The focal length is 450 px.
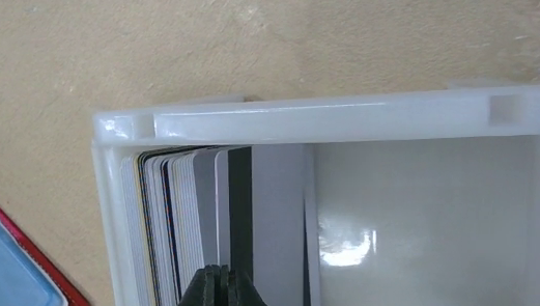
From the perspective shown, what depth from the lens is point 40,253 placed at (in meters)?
0.242

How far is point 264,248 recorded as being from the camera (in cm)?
17.3

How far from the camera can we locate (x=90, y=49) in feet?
0.695

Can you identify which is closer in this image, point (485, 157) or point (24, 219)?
point (485, 157)

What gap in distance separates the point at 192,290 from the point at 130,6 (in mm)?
145

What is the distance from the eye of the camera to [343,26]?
0.183 meters

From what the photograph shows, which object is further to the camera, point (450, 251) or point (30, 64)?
point (30, 64)

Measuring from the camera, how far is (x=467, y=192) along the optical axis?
181 mm

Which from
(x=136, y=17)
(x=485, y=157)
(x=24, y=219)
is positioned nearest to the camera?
(x=485, y=157)

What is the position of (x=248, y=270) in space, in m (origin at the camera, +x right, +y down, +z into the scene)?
(-0.008, 0.044, 0.166)

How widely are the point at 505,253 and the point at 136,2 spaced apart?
0.614ft

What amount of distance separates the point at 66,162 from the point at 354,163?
146mm

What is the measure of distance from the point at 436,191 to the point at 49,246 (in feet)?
0.662

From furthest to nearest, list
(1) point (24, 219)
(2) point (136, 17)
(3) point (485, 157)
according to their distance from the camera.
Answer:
(1) point (24, 219) > (2) point (136, 17) > (3) point (485, 157)

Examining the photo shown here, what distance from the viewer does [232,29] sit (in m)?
0.194

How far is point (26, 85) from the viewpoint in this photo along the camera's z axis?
0.225 metres

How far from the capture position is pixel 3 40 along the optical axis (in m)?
0.224

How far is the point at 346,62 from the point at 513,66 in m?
0.059

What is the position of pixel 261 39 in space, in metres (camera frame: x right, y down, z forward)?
(-0.004, -0.047, 0.191)

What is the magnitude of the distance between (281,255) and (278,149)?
4.3 centimetres

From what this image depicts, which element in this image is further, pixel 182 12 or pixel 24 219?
pixel 24 219

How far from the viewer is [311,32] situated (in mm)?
186

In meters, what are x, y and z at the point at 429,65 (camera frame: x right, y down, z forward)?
(0.060, -0.033, 0.178)
